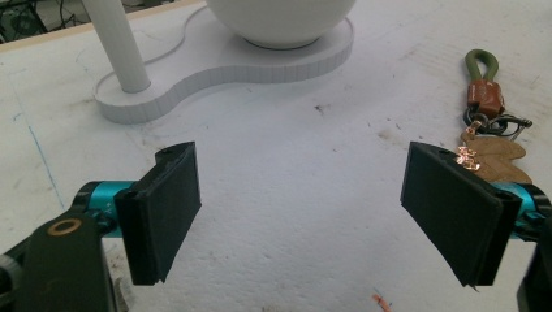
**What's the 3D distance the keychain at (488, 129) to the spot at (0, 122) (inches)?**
13.4

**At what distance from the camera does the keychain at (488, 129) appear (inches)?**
7.6

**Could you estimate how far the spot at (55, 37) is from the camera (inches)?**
12.3

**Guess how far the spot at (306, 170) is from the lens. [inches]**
6.8

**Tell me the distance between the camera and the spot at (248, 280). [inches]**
5.1

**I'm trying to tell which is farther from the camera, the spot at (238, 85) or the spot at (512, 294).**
spot at (238, 85)

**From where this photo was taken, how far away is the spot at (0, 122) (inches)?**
7.8

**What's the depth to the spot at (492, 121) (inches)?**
7.7

